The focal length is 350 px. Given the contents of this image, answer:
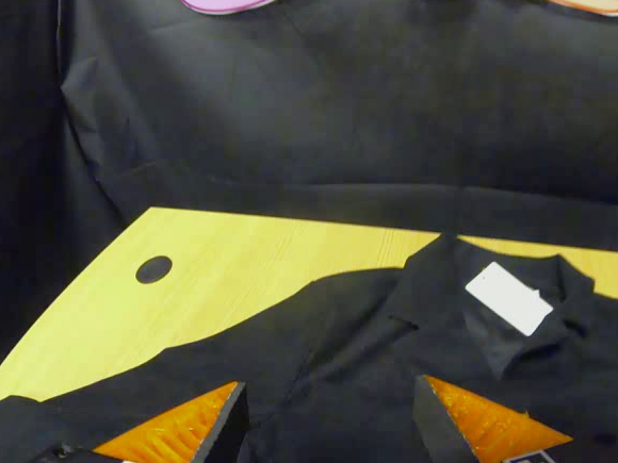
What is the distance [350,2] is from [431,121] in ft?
0.807

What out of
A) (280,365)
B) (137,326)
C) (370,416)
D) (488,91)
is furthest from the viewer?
(488,91)

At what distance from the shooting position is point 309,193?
67.0 centimetres

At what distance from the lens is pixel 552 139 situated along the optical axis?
437 millimetres

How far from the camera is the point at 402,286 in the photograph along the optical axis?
340mm

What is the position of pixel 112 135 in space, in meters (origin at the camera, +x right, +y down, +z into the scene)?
(-0.458, -0.268, 0.709)

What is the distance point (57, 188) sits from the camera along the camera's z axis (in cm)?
71.4

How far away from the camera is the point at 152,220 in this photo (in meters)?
0.569

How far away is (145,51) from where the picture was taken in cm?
54.4

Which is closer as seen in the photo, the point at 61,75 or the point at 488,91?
the point at 488,91

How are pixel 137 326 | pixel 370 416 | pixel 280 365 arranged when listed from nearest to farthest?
pixel 370 416, pixel 280 365, pixel 137 326

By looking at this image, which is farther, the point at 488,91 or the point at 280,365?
the point at 488,91

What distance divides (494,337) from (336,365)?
0.469ft

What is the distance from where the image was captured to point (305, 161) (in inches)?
24.73

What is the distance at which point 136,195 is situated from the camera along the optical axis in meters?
0.808

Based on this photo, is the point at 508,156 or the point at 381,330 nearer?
the point at 381,330

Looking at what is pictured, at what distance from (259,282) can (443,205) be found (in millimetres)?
371

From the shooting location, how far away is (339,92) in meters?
0.522

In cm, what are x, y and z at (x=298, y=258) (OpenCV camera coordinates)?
(-1.2, 3.6, 42.6)

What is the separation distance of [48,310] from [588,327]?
663mm

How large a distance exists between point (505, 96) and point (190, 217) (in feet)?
1.758

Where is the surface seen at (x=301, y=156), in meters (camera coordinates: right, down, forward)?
(-0.014, -0.154, 0.624)

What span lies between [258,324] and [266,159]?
1.344ft
